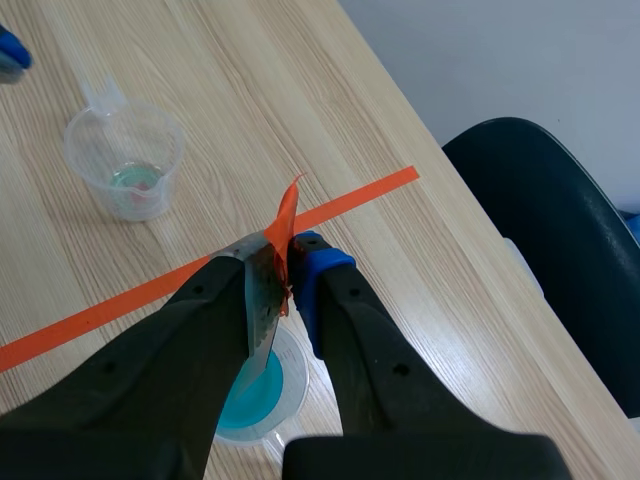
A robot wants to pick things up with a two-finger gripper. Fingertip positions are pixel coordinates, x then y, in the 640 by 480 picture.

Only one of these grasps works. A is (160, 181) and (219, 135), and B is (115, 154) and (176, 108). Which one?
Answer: B

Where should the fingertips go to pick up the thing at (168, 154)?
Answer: [[132, 157], [156, 104]]

